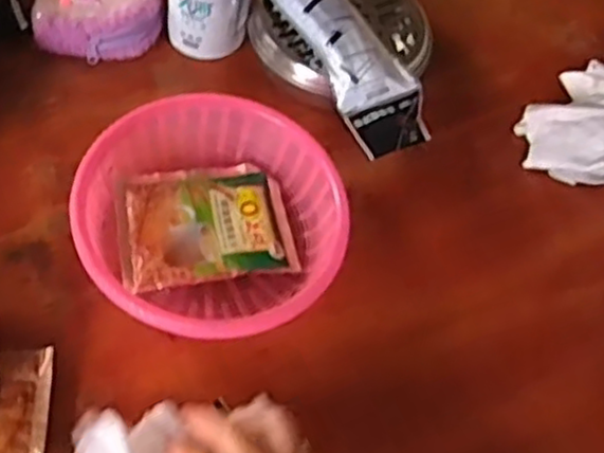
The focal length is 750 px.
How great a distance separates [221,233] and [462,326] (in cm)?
16.9

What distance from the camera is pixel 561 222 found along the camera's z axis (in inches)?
22.83

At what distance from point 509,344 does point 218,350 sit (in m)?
0.192

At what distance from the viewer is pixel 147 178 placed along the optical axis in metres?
0.515

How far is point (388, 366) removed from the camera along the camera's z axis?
500mm

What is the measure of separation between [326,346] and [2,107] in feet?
0.955

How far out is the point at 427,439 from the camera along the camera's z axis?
48.1 cm

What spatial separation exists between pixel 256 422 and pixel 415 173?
24.0 cm

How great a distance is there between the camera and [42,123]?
1.763 ft

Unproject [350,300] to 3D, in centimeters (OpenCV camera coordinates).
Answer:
(2.9, 4.5, 51.2)

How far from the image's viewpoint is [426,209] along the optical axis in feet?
1.856

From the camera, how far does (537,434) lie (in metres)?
0.498

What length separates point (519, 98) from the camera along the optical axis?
24.95 inches

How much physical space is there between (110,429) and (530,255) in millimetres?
315

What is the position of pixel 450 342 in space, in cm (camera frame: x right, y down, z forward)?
(9.2, 7.1, 52.0)

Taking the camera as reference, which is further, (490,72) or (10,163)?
(490,72)

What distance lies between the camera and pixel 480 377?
1.680 ft

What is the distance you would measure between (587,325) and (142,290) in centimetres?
29.4

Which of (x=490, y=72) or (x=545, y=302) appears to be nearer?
(x=545, y=302)

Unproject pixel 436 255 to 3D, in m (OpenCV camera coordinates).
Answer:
(0.090, 0.017, 0.549)
